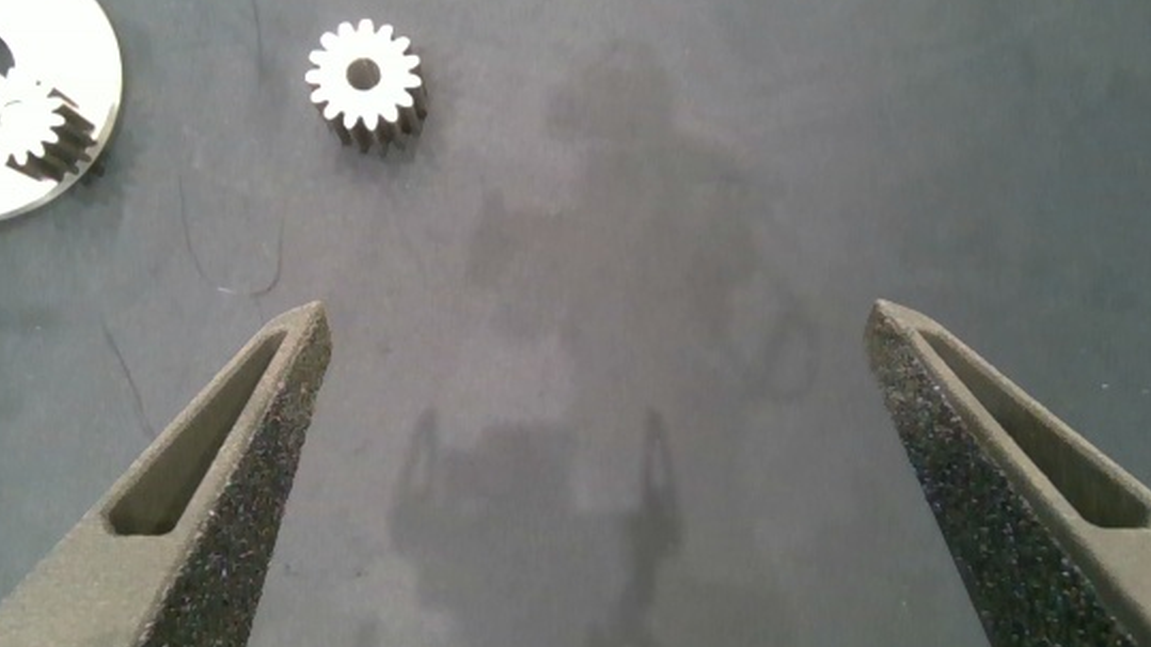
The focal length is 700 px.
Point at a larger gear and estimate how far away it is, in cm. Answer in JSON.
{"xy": [368, 97], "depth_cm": 30.2}
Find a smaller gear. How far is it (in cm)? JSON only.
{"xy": [26, 127], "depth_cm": 28.6}
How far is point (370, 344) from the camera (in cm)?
32.4
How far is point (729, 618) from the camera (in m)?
0.32
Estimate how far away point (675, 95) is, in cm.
33.9
